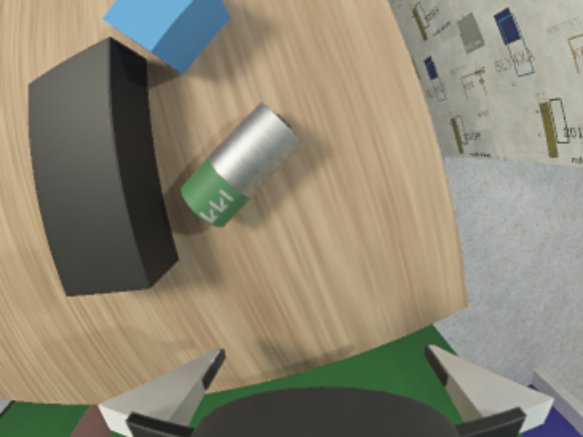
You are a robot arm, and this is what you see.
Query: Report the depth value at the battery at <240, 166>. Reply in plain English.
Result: The estimated depth of the battery at <240, 166> from the camera is 4.2 inches.
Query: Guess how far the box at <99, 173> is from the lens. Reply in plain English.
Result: The z-distance from the camera to the box at <99, 173> is 3.8 inches.
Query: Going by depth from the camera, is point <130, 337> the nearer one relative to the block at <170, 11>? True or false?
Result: False
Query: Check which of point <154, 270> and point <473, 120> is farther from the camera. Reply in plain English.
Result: Of point <154, 270> and point <473, 120>, the camera is farther from point <473, 120>.
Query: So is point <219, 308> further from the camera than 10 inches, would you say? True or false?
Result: False
